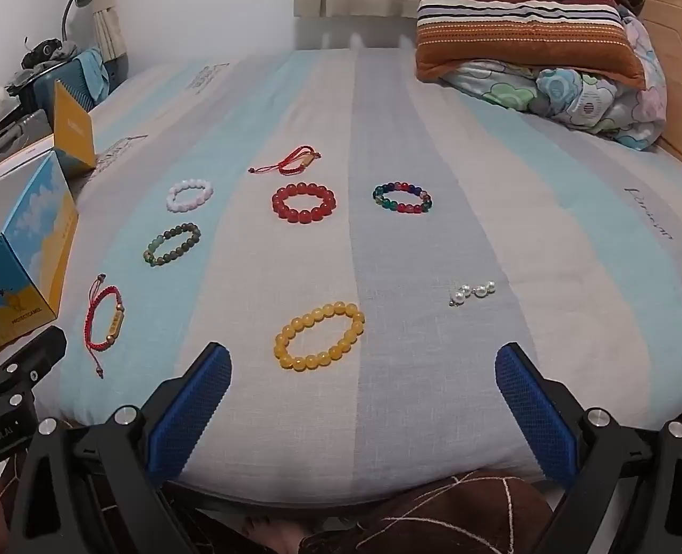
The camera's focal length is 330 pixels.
Depth-wise, how much farther is the point at <598, 93> than the point at <217, 350> in meters? 0.424 m.
Depth-wise, which is further back, the point at <341, 517> or the point at <548, 419>? The point at <341, 517>.
Can you tell if the point at <326, 318> is more than 0.4 m away from the camera? No.
What's the 3D distance the point at <472, 158> to the point at <341, 517> in meters? 0.505 m.
